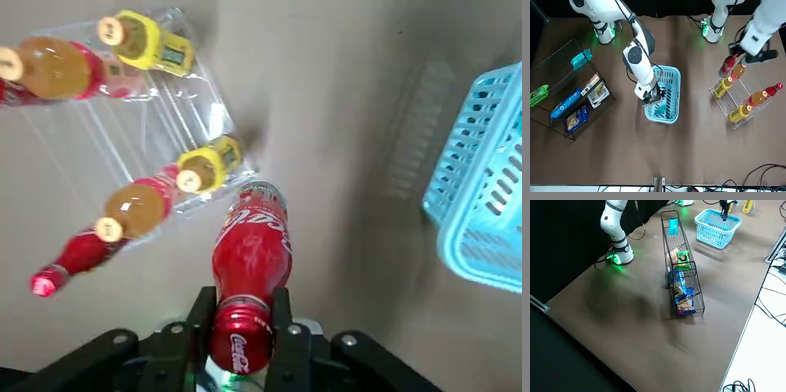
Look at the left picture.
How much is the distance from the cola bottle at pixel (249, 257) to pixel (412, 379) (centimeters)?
10.4 centimeters
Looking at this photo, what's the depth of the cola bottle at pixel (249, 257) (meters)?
0.174 meters
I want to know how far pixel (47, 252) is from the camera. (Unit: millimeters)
713 millimeters
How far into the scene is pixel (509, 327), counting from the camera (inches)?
25.8 inches
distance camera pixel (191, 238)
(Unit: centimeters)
66.5 centimeters
